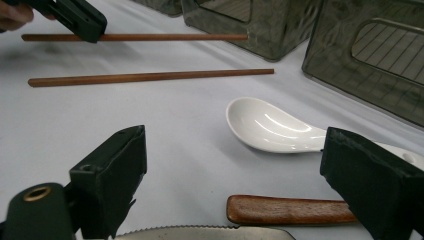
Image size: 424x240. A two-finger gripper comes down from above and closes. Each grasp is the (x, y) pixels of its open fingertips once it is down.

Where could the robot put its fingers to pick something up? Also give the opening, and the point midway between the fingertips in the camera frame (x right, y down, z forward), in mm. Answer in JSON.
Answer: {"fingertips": [[251, 169], [284, 109]], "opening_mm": 60, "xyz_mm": [42, 12, 157]}

